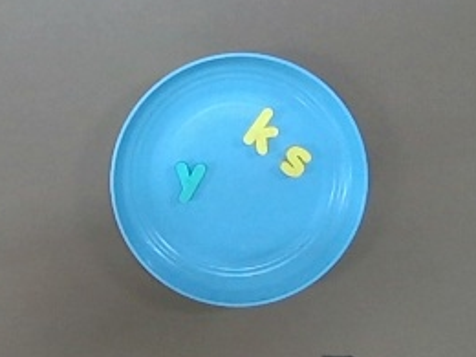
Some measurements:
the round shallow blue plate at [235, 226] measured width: 195 mm.
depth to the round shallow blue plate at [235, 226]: 562 mm.
